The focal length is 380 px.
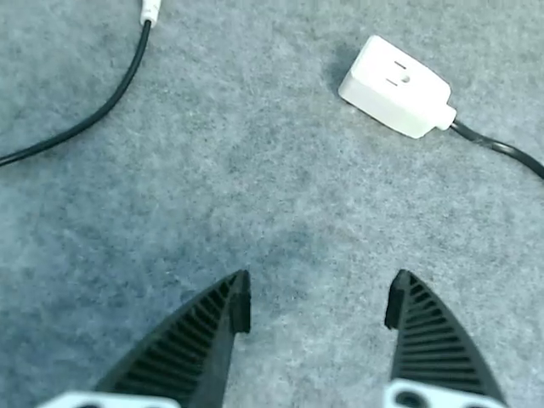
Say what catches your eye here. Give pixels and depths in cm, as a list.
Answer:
- outlet socket (395,85): 18.9 cm

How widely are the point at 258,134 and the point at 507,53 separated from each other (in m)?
0.174

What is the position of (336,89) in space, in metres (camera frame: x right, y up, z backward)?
(0.030, 0.061, -0.204)

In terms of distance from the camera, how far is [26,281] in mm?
145

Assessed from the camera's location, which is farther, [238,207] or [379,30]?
[379,30]

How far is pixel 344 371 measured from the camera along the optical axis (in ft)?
0.507

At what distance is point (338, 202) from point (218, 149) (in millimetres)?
62

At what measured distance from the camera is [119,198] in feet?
0.532

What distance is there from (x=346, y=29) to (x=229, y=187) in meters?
0.122

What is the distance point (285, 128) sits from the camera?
18.9cm

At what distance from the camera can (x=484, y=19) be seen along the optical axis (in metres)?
0.250

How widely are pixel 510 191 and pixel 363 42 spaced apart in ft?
0.375

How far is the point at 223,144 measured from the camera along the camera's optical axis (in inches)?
7.10

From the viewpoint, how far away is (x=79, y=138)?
6.62 inches

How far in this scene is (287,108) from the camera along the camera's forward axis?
19.4cm

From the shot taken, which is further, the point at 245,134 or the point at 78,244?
the point at 245,134

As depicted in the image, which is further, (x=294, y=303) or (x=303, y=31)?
(x=303, y=31)

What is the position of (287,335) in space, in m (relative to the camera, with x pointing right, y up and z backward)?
(0.003, -0.053, -0.155)
